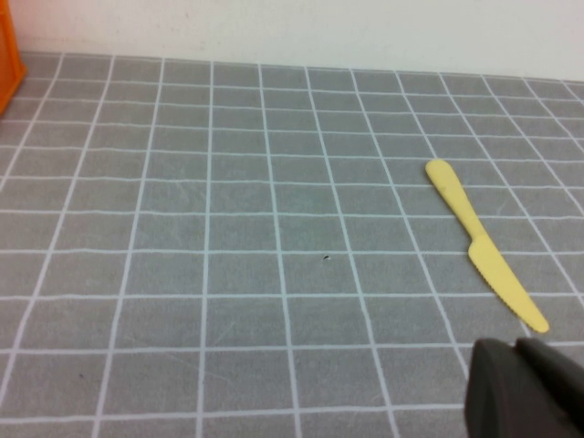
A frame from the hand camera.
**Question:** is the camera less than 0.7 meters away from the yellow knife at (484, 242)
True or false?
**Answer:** true

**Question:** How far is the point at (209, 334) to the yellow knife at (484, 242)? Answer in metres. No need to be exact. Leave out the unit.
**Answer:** 0.22

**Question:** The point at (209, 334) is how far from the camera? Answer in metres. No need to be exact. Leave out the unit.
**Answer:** 0.34

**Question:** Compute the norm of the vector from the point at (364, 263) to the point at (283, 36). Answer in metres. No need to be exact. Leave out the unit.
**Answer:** 0.31

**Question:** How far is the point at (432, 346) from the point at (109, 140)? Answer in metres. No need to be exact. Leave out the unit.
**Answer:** 0.31

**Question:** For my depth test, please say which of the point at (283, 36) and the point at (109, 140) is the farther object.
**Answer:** point at (283, 36)

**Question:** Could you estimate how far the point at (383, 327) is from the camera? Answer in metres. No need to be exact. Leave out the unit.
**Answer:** 0.36

